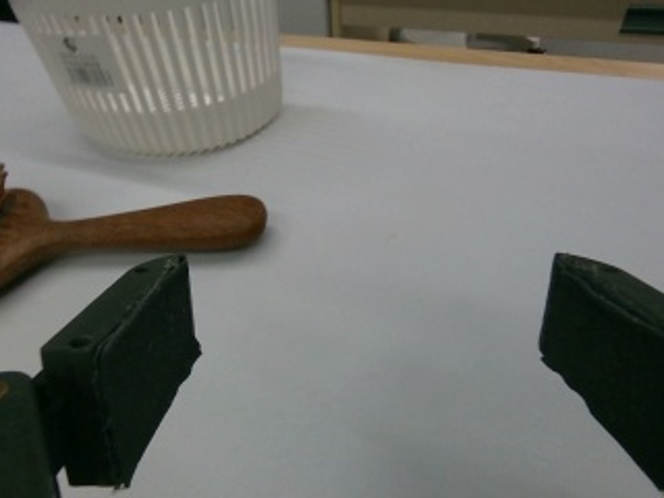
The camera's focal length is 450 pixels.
**Question:** How far back from the lens is the handle at <150, 220>?
a. 38 centimetres
b. 20 centimetres
c. 11 centimetres
**Answer:** b.

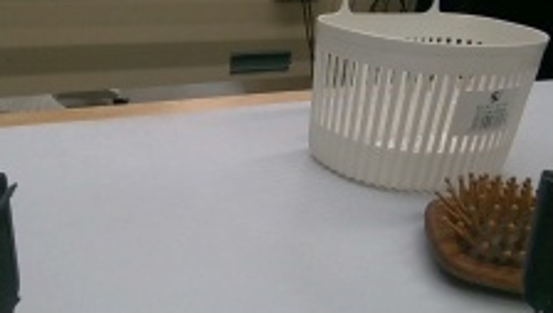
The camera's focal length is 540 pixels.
**Question:** How far back from the lens is point <549, 166>?
a. 93 centimetres
b. 45 centimetres
**Answer:** b.

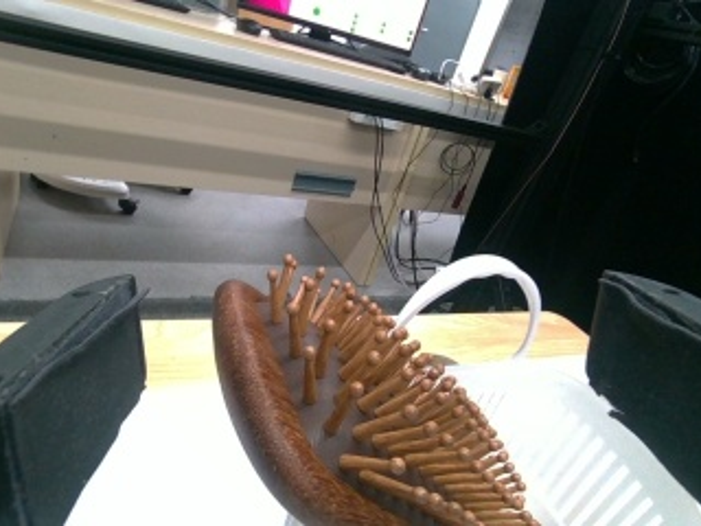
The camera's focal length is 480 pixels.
**Question:** How far back from the lens is point <211, 292>?
a. 87 centimetres
b. 145 centimetres
**Answer:** b.

